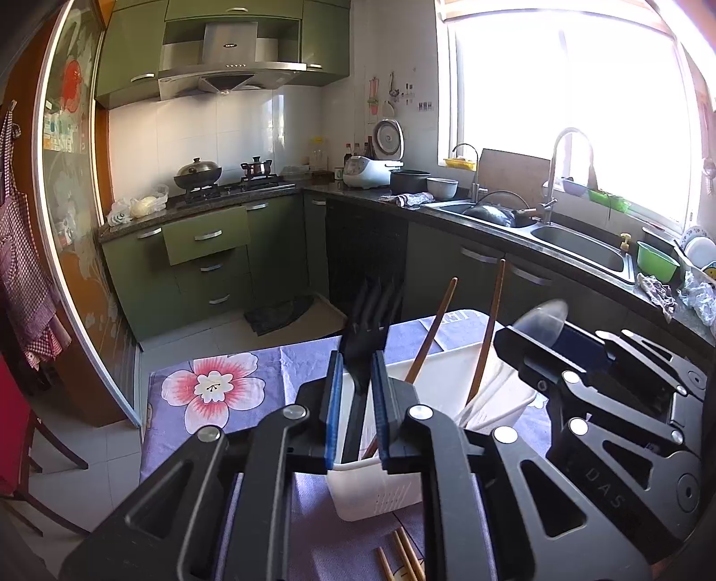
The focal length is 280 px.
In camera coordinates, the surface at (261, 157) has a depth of 186 centimeters.
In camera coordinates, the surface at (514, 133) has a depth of 106 centimeters.
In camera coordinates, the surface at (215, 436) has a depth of 6 centimeters.
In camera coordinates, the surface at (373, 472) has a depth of 12 centimeters.
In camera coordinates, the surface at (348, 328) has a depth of 13 centimeters.
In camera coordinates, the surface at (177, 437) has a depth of 26 centimeters.
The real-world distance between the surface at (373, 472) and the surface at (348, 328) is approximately 8 centimeters.
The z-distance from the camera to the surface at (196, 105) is 137 centimeters.
